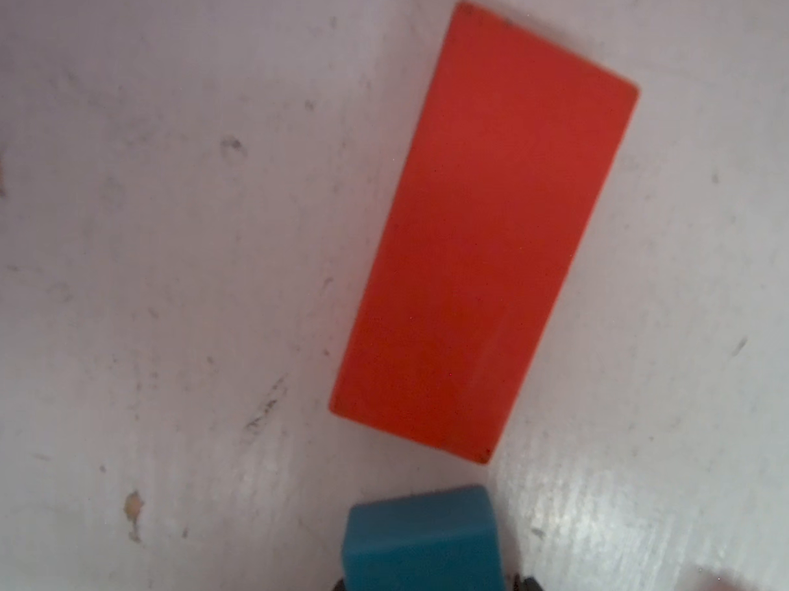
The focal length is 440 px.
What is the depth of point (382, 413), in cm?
7.3
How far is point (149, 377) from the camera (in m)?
0.083
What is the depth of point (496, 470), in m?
0.092
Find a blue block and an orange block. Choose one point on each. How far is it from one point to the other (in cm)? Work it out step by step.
Blue block: pixel (424, 580), depth: about 8.3 cm
Orange block: pixel (523, 118), depth: about 6.4 cm
Difference in the image plane: about 7.4 cm
Depth difference = 8.3 - 6.4 = 1.9 cm
Distance = sqrt(difference in the image plane^2 + depth difference^2) = sqrt(7.4^2 + 1.9^2) = 7.6 cm
